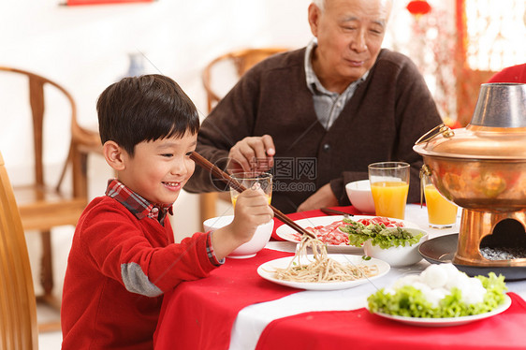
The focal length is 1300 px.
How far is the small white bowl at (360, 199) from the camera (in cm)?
235.3
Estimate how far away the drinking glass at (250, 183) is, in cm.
213.9
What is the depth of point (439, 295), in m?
1.728
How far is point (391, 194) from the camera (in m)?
2.257
